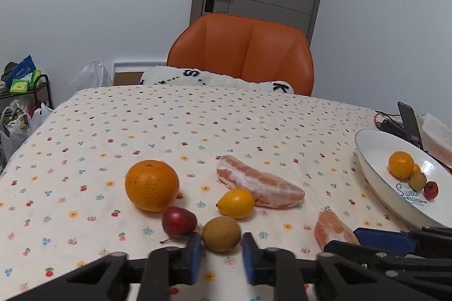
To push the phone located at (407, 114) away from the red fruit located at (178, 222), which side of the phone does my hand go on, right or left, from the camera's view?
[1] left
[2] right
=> 1
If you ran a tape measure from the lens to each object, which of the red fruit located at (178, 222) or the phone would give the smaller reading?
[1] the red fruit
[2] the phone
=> 1
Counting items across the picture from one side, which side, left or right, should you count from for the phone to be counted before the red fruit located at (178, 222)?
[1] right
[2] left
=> 1
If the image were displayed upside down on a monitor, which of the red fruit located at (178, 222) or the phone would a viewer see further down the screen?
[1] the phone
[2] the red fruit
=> 1
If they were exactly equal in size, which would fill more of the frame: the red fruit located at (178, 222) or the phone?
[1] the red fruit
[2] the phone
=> 1
